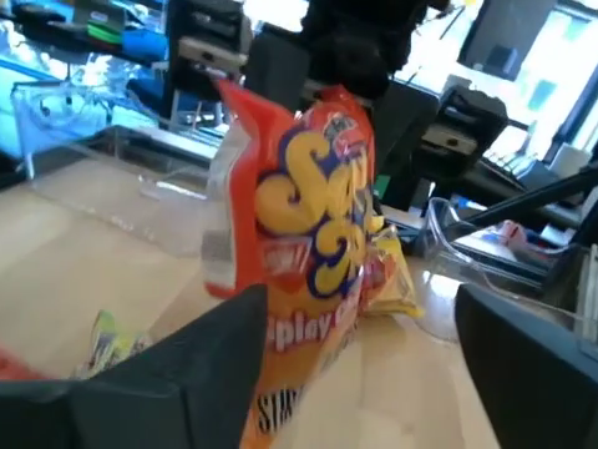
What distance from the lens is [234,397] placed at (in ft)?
0.265

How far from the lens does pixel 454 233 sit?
56.7 cm

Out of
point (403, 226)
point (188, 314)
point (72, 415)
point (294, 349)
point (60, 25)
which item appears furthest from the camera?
point (60, 25)

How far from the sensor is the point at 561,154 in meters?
1.180

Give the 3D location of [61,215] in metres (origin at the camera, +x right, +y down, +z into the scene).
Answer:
(-0.262, -0.010, 0.461)

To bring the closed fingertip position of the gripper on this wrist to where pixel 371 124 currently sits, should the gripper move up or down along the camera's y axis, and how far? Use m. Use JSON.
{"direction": "up", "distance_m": 0.071}

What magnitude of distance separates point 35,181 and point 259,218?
48.4 cm

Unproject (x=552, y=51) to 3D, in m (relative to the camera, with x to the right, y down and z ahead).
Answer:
(1.720, -1.170, 2.625)

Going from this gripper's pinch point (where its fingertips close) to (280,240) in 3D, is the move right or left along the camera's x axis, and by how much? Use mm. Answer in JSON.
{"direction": "left", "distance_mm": 22}

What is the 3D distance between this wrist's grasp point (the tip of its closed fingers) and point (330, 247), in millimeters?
19

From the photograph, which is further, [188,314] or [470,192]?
[470,192]

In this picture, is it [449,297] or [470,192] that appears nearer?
[449,297]

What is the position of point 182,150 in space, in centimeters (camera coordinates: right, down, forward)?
(-18.6, -11.9, 66.3)

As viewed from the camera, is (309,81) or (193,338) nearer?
(193,338)

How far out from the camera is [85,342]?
32.3 centimetres

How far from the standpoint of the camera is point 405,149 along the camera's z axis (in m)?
0.212

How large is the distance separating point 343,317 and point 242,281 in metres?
0.036

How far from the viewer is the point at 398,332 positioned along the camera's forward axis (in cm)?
43.6

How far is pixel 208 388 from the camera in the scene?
0.223 feet

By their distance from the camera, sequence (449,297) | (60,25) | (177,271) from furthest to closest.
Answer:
(60,25) > (449,297) > (177,271)

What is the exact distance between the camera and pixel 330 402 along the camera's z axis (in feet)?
1.088

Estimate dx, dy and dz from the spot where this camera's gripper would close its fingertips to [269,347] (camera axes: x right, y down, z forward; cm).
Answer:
(-2.5, 1.7, 1.5)

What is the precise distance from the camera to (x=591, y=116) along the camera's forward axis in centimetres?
261.6

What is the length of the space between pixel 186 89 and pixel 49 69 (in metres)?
3.734

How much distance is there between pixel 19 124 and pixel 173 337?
49.8 cm

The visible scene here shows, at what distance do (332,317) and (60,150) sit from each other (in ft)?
1.731

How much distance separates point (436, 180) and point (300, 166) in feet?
0.536
